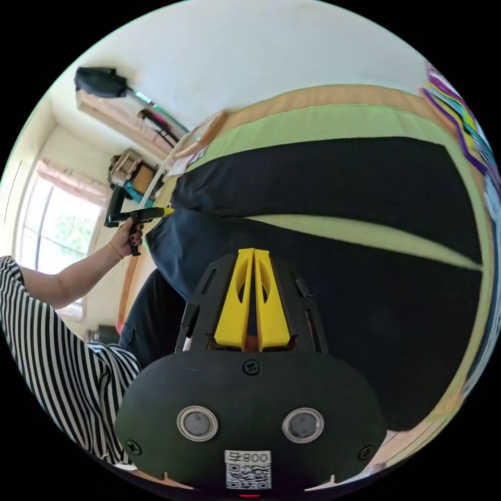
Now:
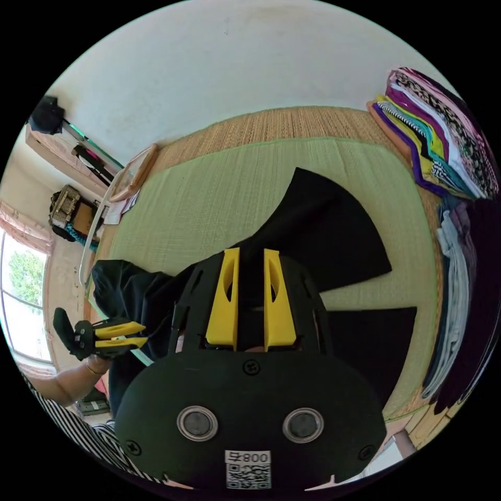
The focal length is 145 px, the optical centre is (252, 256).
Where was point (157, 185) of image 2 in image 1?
[226, 139]
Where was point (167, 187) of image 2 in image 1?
[237, 139]
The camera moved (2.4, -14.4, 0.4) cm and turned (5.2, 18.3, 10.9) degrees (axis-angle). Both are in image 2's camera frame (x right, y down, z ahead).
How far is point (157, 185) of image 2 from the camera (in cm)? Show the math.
In image 1: (226, 139)
Lens distortion: too large to triangulate
Depth ≈ 52.3 cm
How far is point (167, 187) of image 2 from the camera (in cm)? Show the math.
In image 1: (237, 139)
Lens distortion: too large to triangulate
Depth ≈ 48.3 cm
